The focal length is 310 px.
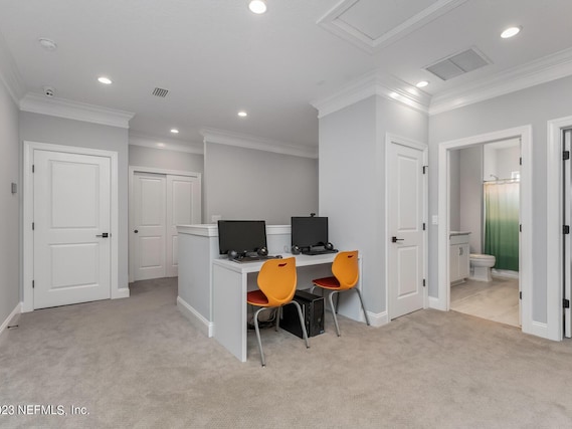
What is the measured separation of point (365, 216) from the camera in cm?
333

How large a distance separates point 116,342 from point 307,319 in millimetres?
1783

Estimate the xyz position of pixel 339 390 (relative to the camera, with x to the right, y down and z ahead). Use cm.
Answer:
(36, 118, 204)

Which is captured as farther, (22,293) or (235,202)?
(235,202)

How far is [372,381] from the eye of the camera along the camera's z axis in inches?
84.1

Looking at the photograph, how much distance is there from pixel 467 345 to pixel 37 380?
11.2 ft

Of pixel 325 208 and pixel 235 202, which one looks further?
pixel 235 202

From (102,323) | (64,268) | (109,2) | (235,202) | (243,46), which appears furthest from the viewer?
(235,202)

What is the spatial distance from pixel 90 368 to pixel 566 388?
3.42 meters

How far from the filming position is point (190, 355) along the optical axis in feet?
8.60

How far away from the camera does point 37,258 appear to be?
157 inches

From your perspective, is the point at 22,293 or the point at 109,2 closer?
the point at 109,2

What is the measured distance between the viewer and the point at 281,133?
5462 mm

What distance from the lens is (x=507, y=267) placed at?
18.2 feet

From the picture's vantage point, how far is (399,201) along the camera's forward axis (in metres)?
3.46

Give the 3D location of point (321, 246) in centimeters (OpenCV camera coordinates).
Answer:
(42, 38, 360)

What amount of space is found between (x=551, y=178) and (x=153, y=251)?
19.3 feet

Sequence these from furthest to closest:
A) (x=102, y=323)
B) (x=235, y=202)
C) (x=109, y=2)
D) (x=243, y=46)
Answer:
(x=235, y=202) > (x=102, y=323) > (x=243, y=46) > (x=109, y=2)

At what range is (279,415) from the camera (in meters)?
1.80

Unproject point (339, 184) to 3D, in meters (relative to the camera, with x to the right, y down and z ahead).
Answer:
(0.65, -0.36, 3.67)

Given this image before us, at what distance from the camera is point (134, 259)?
5600 mm

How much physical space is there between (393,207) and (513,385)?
188 centimetres

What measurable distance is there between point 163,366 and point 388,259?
237 cm
